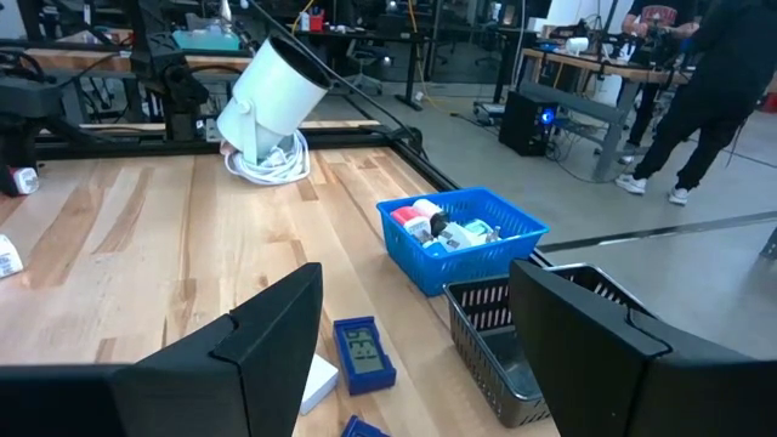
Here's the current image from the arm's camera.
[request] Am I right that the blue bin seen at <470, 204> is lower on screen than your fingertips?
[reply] No.
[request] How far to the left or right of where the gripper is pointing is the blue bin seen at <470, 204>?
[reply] Best guess: 9.1 centimeters right.
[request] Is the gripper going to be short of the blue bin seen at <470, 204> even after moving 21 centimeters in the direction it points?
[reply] yes
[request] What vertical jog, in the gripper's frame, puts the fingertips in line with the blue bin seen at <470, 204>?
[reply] Move the gripper 9.9 centimeters down.
